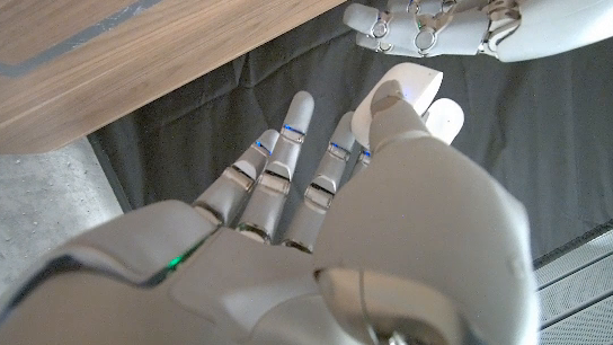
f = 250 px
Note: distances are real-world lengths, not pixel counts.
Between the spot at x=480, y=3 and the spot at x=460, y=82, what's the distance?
52.3 cm
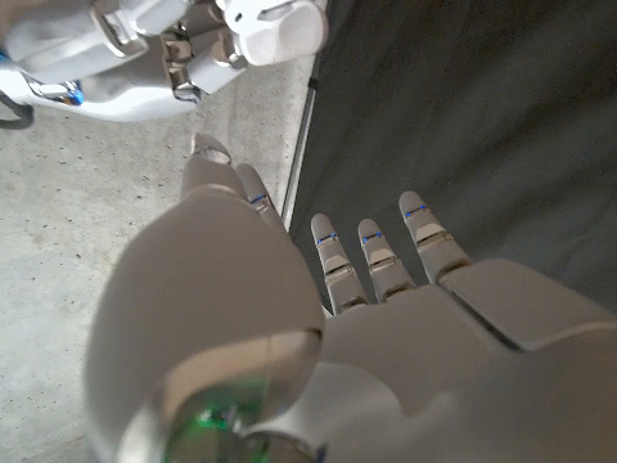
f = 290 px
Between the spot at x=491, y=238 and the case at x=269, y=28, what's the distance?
48.8 cm
